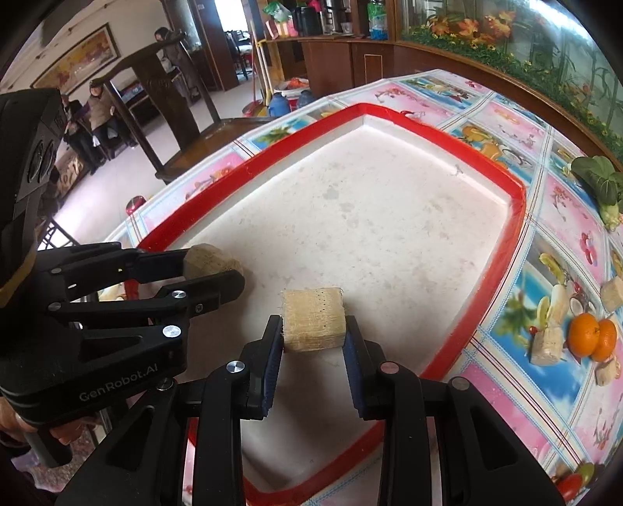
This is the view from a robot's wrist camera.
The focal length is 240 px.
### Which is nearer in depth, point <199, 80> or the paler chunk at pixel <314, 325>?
the paler chunk at pixel <314, 325>

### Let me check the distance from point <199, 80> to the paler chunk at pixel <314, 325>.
approx. 1.093 meters

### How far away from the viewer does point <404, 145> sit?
approx. 0.215 meters

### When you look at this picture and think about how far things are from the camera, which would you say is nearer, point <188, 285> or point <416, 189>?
point <188, 285>

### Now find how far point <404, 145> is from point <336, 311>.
approx. 0.199 meters

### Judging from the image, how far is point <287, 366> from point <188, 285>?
approx. 0.070 meters

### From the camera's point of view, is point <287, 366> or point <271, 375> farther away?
point <287, 366>

